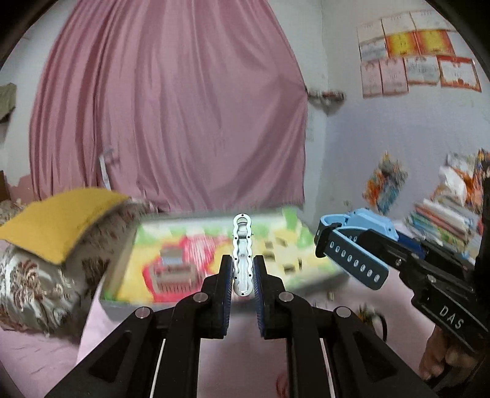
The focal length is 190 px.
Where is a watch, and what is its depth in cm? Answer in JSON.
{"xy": [367, 219], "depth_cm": 12.5}
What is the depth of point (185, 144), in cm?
120.2
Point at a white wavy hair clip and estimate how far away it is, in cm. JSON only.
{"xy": [243, 245], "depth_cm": 13.1}
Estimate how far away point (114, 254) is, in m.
0.233
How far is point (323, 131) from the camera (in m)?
1.420
